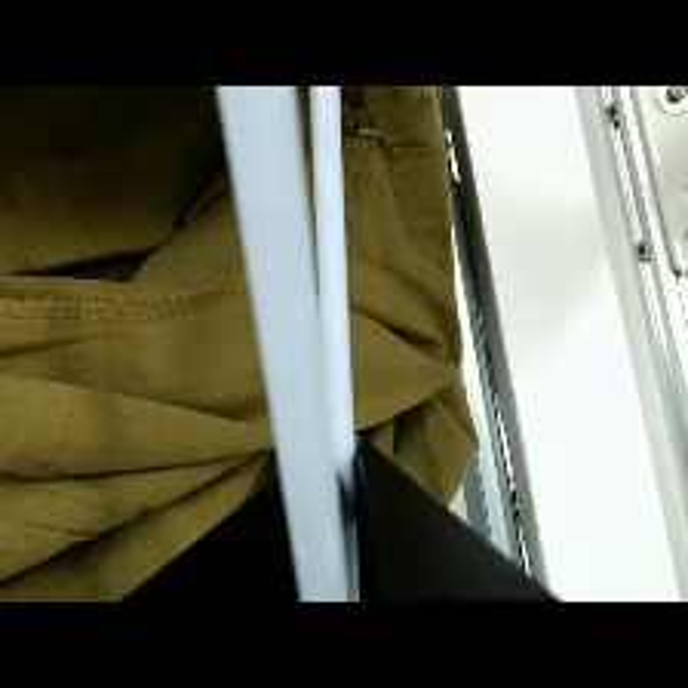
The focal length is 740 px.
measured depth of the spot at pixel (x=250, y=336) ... 22.3 cm
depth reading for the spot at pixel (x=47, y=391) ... 19.8 cm
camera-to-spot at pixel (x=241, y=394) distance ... 22.0 cm
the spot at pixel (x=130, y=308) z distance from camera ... 21.4 cm
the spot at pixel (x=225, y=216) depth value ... 23.9 cm
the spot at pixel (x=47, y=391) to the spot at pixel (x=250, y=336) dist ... 6.0 cm
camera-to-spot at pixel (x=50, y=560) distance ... 20.8 cm
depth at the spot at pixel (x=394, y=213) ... 26.2 cm
